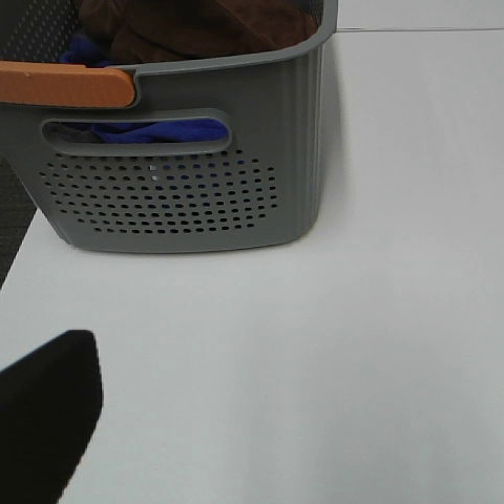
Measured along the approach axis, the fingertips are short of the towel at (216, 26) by 40.6 centimeters.
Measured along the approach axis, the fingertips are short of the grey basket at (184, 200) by 27.1 centimeters.
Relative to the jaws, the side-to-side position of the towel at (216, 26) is 7.6 centimeters left.
